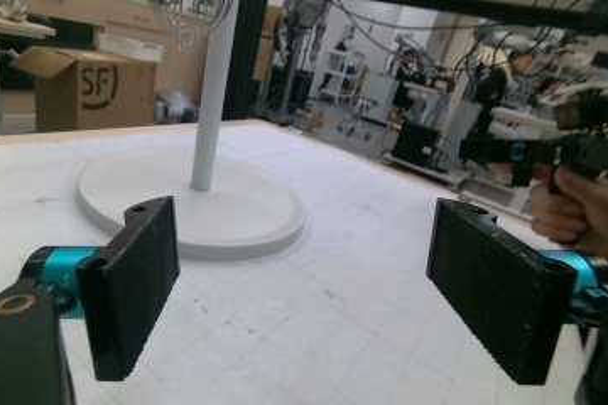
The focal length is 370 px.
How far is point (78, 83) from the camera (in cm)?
159.0
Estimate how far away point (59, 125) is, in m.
1.706
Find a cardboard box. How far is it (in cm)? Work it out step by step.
Pixel: (93, 85)
Opposite edges: (36, 89), (152, 89)
Size in pixels = 152 - 36 = 116 px
True size ≈ 55.2 cm
Distance = focal length · true size / size in pixels = 370 · 55.2 / 116 = 176.1 cm
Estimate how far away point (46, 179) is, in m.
0.318
